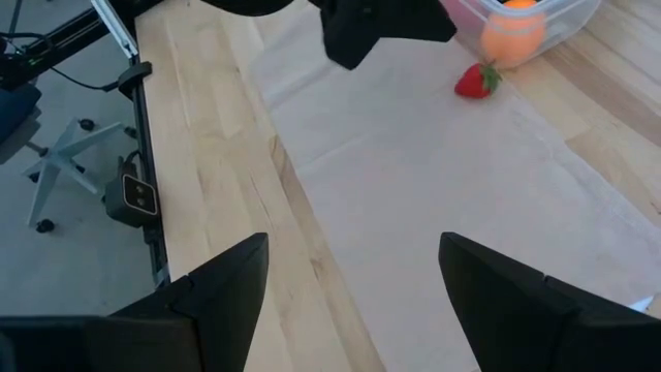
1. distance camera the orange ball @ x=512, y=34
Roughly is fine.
30 cm.
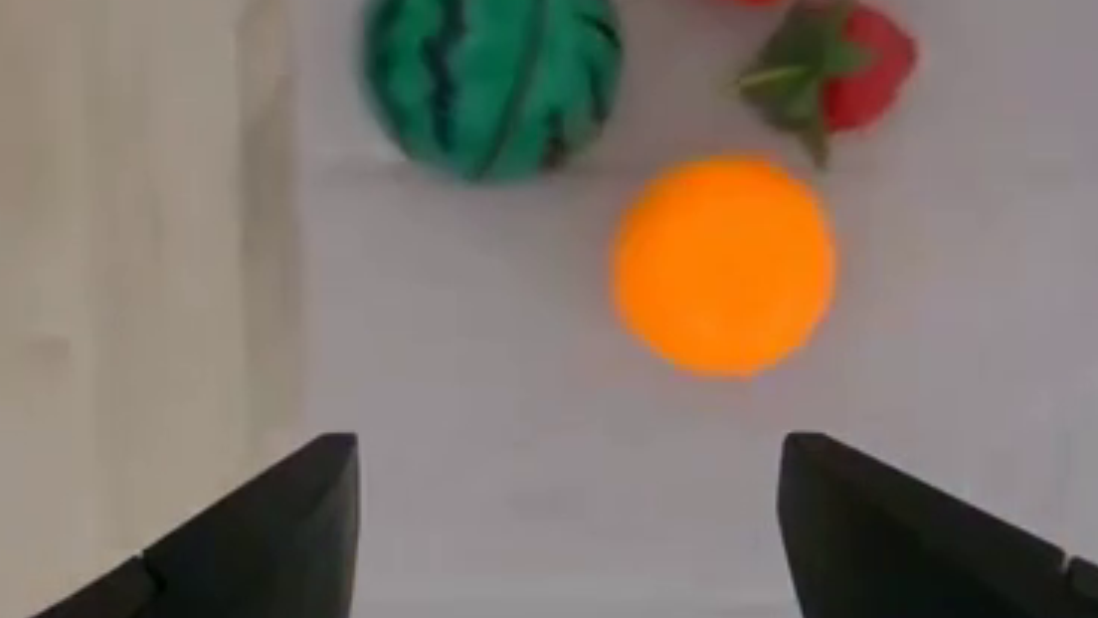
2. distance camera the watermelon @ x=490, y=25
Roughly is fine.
20 cm.
